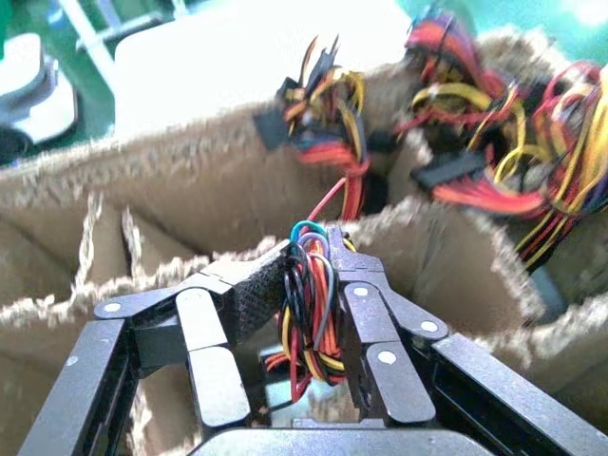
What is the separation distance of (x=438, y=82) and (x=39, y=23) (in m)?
3.192

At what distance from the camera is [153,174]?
28.5cm

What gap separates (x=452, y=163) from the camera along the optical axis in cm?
23.7

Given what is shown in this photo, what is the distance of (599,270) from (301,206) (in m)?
0.206

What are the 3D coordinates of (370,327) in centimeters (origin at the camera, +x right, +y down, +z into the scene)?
(1.5, 2.4, 9.9)

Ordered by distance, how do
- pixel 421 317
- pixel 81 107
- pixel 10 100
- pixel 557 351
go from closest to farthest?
pixel 421 317 → pixel 557 351 → pixel 10 100 → pixel 81 107

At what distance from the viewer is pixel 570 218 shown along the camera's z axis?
213mm

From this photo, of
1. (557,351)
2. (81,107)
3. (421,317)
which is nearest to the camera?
(421,317)

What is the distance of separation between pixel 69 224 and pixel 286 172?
165mm

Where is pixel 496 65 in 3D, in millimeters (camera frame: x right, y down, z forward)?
(127, -108, 279)

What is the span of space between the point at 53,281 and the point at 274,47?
2.009 feet

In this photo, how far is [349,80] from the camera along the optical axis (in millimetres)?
253

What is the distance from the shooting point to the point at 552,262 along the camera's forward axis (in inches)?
11.33

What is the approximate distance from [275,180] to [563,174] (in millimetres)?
186

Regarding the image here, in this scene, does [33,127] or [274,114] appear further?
[33,127]

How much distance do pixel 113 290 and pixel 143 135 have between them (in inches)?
4.16

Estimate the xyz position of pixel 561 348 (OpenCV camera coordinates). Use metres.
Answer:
(0.120, 0.056, 0.196)

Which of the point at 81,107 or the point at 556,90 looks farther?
the point at 81,107

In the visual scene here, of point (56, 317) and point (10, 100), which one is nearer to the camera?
point (56, 317)

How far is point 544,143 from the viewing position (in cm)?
22.7

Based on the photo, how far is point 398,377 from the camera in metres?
0.082

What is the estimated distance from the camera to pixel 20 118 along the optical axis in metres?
1.653

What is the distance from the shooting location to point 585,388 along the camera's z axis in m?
0.288
